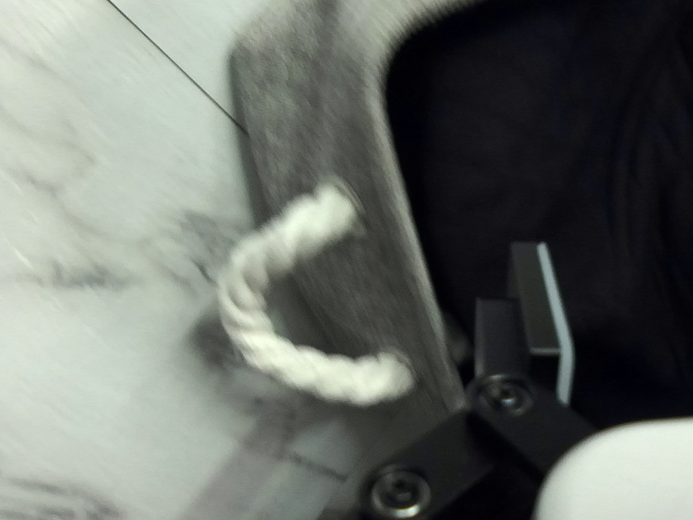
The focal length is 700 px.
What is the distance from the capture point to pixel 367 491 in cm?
9.6

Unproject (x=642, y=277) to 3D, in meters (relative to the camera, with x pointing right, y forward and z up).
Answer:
(0.110, 0.248, -0.006)

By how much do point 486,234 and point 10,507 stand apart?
0.24 m

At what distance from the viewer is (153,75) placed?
11.91 inches

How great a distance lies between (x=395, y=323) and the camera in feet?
0.80

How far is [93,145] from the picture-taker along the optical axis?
0.983ft

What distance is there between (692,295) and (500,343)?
0.16 m

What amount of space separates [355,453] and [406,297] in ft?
0.66

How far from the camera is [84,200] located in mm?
304

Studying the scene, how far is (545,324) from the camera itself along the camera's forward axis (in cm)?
11.3

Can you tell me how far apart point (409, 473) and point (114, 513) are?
0.952ft

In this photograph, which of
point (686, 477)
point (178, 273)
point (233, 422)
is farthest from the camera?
point (233, 422)

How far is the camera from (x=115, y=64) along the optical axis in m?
0.29

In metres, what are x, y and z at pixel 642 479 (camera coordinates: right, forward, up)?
(0.031, 0.070, -0.023)

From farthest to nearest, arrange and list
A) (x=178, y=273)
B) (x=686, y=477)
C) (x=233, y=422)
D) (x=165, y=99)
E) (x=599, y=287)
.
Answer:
(x=233, y=422) → (x=178, y=273) → (x=165, y=99) → (x=599, y=287) → (x=686, y=477)

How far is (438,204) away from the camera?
0.824 ft

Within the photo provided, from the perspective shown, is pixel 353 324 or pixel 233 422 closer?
pixel 353 324

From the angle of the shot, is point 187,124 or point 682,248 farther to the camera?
point 187,124

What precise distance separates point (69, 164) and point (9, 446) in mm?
122

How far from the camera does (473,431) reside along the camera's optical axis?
10.2cm

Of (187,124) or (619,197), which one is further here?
(187,124)

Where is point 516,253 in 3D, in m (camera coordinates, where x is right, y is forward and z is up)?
(0.033, 0.133, 0.001)

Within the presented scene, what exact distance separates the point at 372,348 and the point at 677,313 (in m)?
0.12
